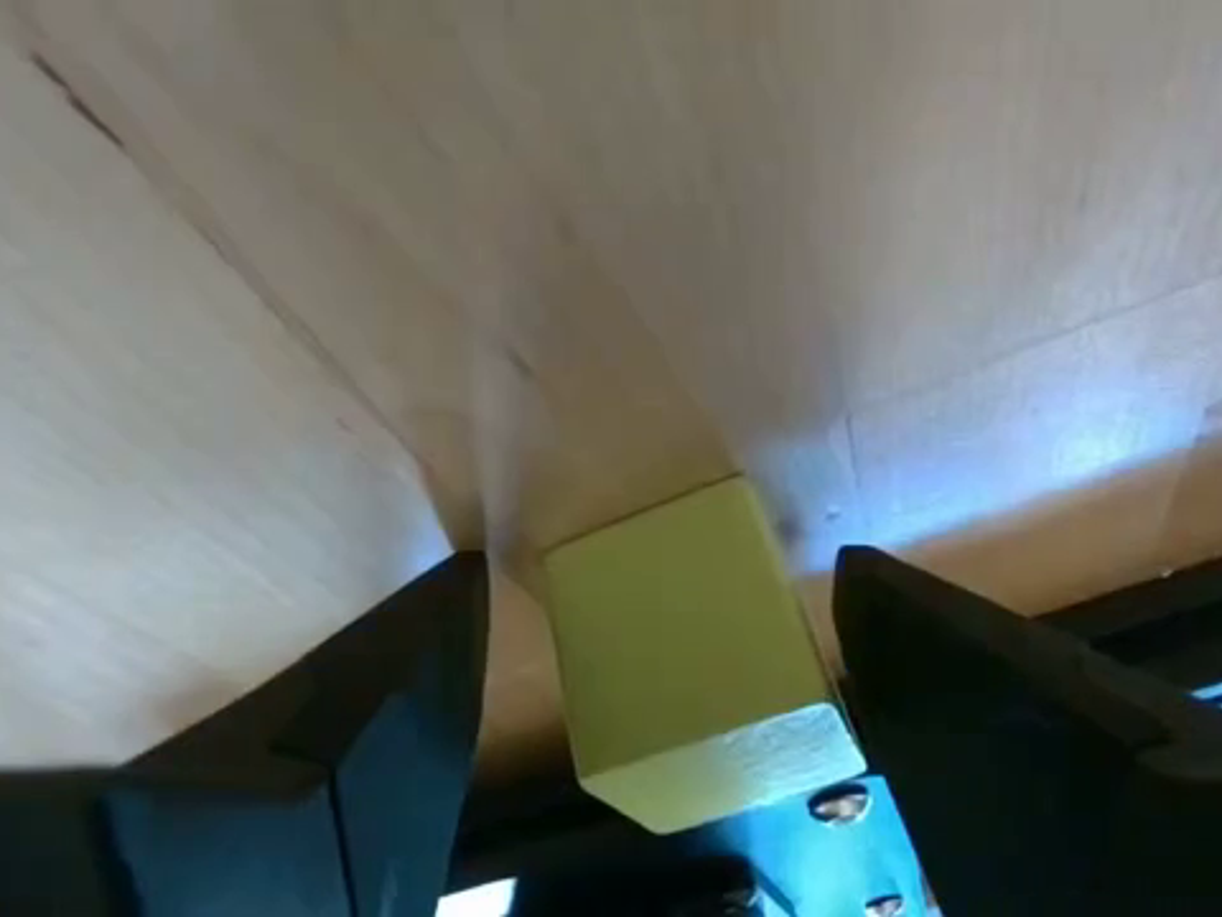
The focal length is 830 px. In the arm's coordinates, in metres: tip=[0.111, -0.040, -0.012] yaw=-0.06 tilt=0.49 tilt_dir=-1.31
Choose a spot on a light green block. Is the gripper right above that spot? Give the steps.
Light green block: at (701, 709)
Where the gripper would land: (656, 600)
Offset right in the image: about -0.002 m
Offset up in the image: about 0.012 m (as if seen from straight overhead; perspective puts the point's pixel below the landing spot)
Image right, in the arm's axes = (cos(yaw), sin(yaw)) = (cos(-0.06), sin(-0.06)) = (0.998, -0.060)
Image up, in the arm's axes = (-sin(yaw), cos(yaw)) = (0.060, 0.998)
Move = offset right * image right + offset up * image up = -0.002 * (0.998, -0.060) + 0.012 * (0.060, 0.998) = (-0.001, 0.012) m
New position = tip + move = (0.111, -0.040) + (-0.001, 0.012) = (0.110, -0.028) m
Length of the move = sqrt((-0.001)^2 + 0.012^2) = 0.012 m
Lined up (within 0.02 m)? 0.012 < 0.02, so yes
